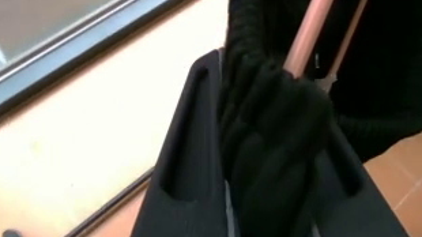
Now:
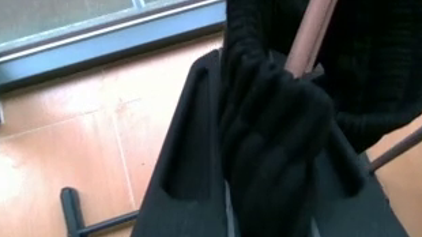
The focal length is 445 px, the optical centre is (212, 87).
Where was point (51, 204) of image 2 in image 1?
out of view
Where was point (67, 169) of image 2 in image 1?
[0, 216]
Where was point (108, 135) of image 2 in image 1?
[30, 169]
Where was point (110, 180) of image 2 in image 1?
[48, 206]
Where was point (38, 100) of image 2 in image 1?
out of view
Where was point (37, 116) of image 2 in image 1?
out of view
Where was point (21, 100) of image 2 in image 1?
out of view
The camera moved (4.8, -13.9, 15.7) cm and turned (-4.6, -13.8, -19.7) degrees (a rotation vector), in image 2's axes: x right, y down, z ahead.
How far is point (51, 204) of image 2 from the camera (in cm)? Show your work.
Match in image 1: out of view, so can't triangulate
Depth by eye ≈ 116.4 cm
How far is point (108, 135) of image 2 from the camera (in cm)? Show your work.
Match in image 1: (30, 169)
Lens distortion: small
Without the rotation = (30, 169) rotated by (4.6, 13.8, 19.7) degrees = (135, 85)
Parallax in y = 85 - 135 = -50 px
Pixels from centre = 85 - 87 = -2 px
Depth = (focal length · move down - pixels from centre · move ahead) / parallax = (445 · (-13.9) - (-2) · 15.7) / (-50) = (-6185.5 - (-31.4)) / (-50) = -6154.1 / (-50) = 123.1 cm
